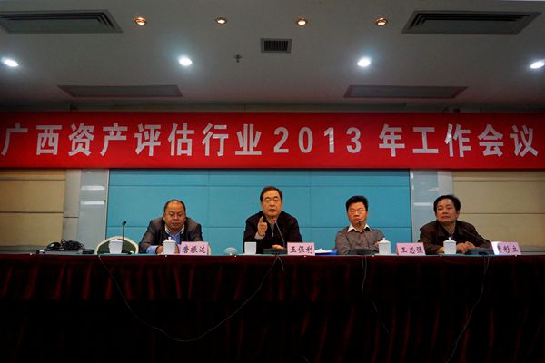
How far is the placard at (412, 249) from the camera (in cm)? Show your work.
Edges: (396, 249), (424, 249)
Real size ≈ 20.9 cm
Apparent size = 424 − 396 = 28 px
Focal length ≈ 410 px
Depth = focal length × real size ÷ apparent size = 410 × 20.9 ÷ 28 = 306.0 cm
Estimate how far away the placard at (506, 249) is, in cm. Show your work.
Edges: (491, 248), (520, 248)
Real size ≈ 20.7 cm
Apparent size = 520 − 491 = 29 px
Depth = focal length × real size ÷ apparent size = 410 × 20.7 ÷ 29 = 292.7 cm
